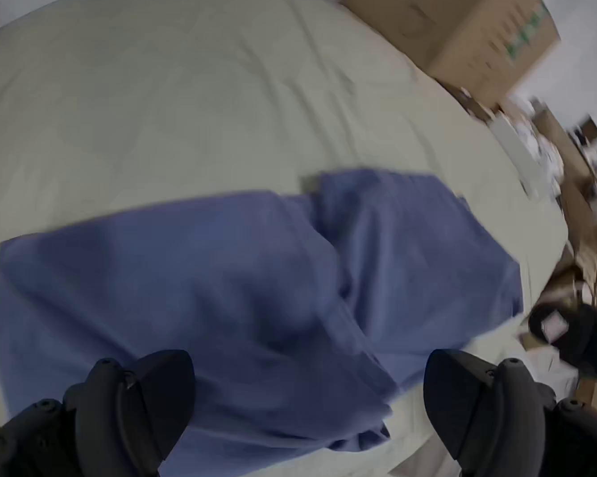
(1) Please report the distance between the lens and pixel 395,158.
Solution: 24.8 centimeters
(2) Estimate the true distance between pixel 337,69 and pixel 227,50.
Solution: 14.7 centimeters
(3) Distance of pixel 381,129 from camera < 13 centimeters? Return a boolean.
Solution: false
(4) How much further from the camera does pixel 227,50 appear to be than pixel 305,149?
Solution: 3.6 centimeters
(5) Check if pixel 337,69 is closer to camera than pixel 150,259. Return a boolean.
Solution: false
